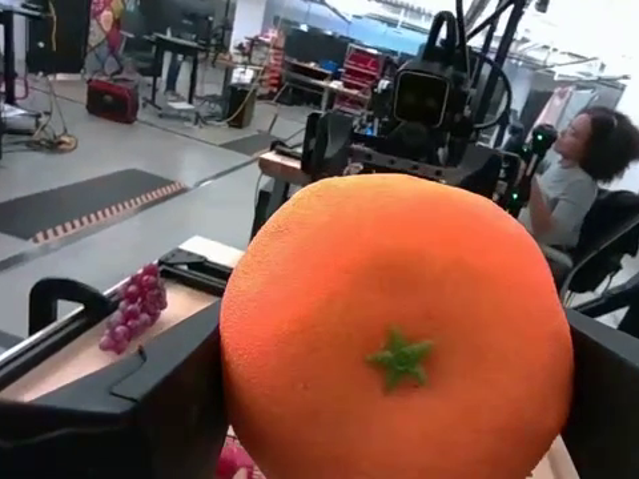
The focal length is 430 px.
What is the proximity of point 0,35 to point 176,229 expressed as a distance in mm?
2249

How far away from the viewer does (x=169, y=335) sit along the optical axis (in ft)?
0.270

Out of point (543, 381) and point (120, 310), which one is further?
point (120, 310)

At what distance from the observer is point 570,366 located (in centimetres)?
7.6

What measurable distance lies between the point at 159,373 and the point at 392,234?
0.044m

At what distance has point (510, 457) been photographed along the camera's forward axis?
70mm

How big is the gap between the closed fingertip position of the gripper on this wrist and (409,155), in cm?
26.1

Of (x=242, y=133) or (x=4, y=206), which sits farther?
(x=242, y=133)

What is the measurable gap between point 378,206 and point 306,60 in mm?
5270

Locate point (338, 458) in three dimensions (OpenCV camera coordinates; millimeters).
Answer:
(3, 37, 73)

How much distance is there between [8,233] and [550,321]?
107.89 inches

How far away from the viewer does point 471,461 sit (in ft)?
0.228

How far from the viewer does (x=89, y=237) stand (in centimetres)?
242.7

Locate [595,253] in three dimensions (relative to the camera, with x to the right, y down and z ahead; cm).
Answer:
(126.8, 6.4, 186.2)

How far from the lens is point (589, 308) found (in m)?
0.591

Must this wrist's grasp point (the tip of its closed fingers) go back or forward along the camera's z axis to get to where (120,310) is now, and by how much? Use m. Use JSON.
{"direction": "forward", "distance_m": 0.476}

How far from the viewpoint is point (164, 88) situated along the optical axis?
5188 millimetres

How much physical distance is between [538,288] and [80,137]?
171.41 inches

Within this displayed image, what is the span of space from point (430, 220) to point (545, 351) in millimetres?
31

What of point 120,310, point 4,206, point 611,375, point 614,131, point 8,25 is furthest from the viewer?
point 8,25

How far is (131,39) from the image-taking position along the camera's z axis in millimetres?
4785

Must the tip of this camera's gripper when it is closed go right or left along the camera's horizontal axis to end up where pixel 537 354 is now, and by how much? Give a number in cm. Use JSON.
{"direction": "right", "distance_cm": 1.8}

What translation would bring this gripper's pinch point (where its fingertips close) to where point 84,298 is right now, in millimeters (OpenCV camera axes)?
(-327, 58, 482)

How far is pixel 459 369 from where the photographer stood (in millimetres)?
71

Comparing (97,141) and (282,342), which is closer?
(282,342)

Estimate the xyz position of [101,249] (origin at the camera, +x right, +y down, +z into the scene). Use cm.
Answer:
(-112.6, 5.2, 233.7)

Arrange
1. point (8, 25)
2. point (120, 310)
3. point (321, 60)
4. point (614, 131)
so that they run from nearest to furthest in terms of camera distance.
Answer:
point (120, 310), point (614, 131), point (8, 25), point (321, 60)
